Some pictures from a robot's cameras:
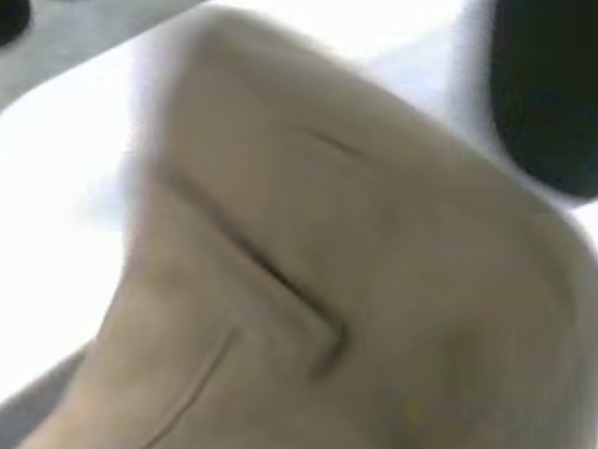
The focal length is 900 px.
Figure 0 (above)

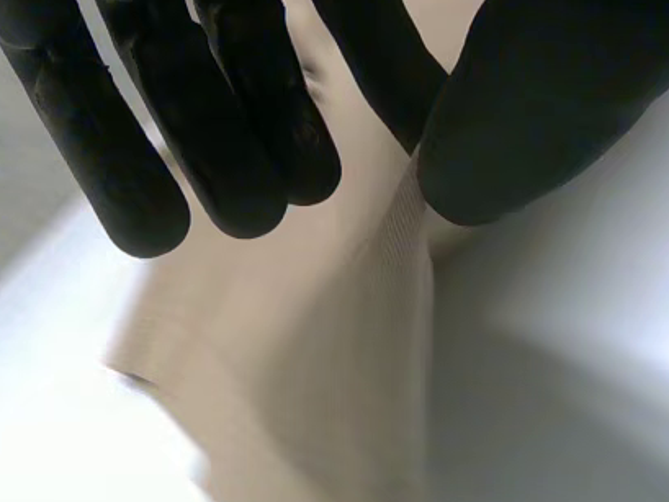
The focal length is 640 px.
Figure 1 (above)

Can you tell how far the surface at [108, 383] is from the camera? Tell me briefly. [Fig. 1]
35.9cm.

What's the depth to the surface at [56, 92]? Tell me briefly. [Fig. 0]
Looks like 80.0cm.

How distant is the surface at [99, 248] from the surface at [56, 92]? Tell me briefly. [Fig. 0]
Roughly 38.6cm.

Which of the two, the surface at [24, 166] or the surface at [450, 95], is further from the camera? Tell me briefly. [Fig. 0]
The surface at [24, 166] is the farther one.

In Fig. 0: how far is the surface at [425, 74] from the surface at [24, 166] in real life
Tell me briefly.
They're about 38.0cm apart.

